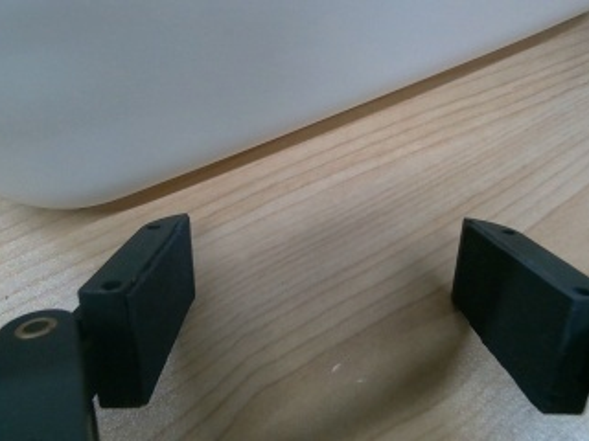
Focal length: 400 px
[INFO] range to pixel column 267, row 272: 0.111 m.
[INFO] camera distance difference pixel column 352, row 35 vs pixel column 151, row 294: 0.031 m.
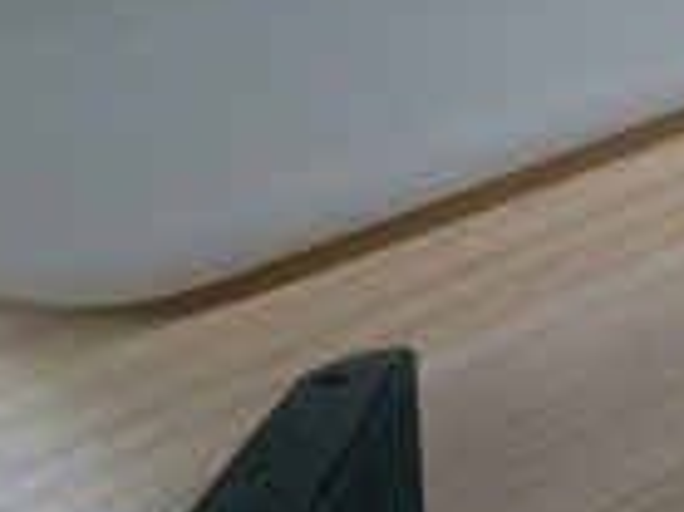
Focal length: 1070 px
[INFO] range to pixel column 573, row 480: 0.127 m.
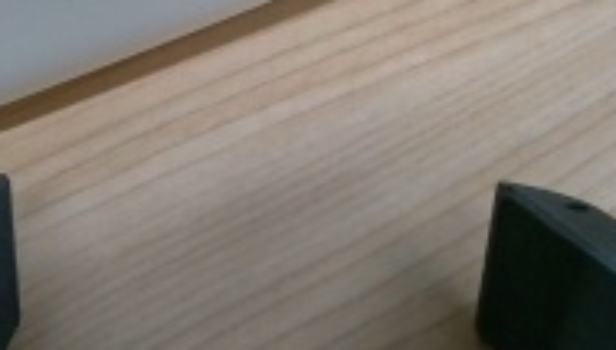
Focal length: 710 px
[INFO] range to pixel column 575, row 309: 0.081 m.
